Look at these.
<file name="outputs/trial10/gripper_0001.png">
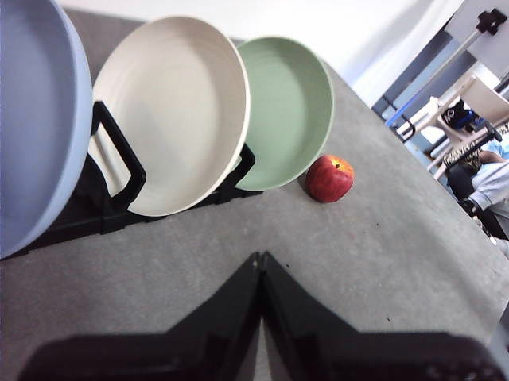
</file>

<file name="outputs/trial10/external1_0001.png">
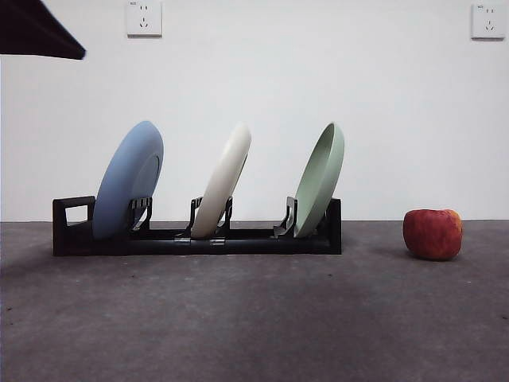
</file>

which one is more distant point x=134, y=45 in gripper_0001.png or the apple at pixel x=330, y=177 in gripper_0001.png the apple at pixel x=330, y=177 in gripper_0001.png
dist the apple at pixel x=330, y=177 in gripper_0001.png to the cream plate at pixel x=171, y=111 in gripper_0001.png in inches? approx. 10.6 inches
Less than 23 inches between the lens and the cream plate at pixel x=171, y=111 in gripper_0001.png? yes
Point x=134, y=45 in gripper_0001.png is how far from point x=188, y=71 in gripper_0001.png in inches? approx. 2.8 inches
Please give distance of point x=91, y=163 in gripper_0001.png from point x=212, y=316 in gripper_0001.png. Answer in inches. approx. 13.6 inches
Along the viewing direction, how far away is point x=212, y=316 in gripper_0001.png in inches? approx. 3.4 inches
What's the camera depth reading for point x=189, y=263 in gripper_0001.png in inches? approx. 15.4 inches
